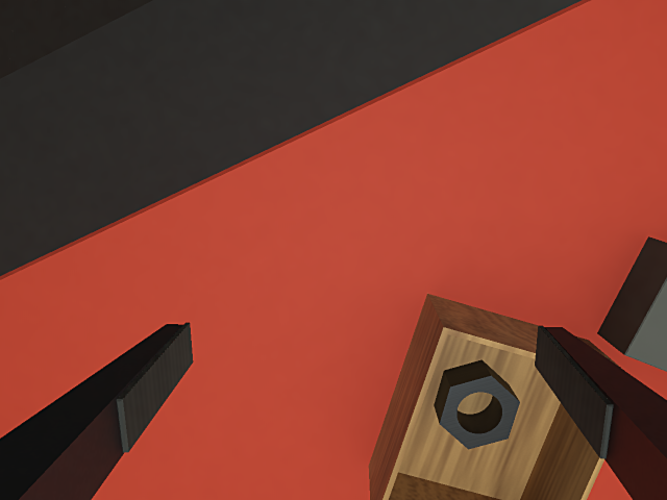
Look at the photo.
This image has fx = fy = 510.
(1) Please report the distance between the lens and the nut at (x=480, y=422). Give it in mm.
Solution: 284 mm or so.
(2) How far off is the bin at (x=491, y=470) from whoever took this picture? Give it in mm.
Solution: The bin at (x=491, y=470) sits about 301 mm away.
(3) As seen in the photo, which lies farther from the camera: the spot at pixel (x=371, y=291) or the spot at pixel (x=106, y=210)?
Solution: The spot at pixel (x=106, y=210) is further.
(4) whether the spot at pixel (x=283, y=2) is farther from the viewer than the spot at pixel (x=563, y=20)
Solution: Yes.
